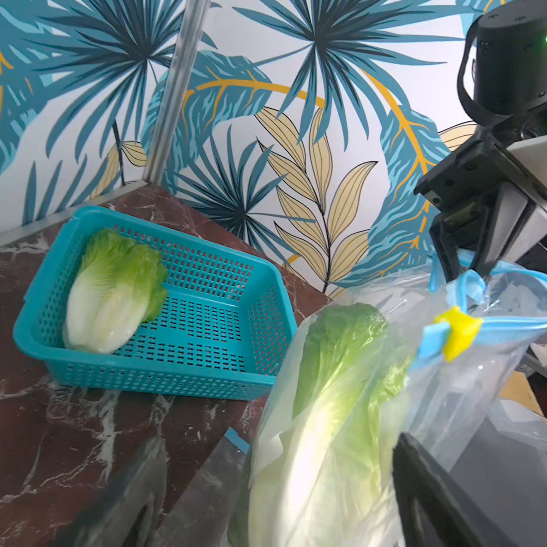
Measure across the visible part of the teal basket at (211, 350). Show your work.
Actual size ≈ 24.7 cm
Edge pixels: (135, 390), (184, 234)
Size in the image = √((184 - 135)² + (390 - 234)²) = 164 px
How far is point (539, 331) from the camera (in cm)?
17.6
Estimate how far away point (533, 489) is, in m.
0.688
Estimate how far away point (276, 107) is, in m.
0.719
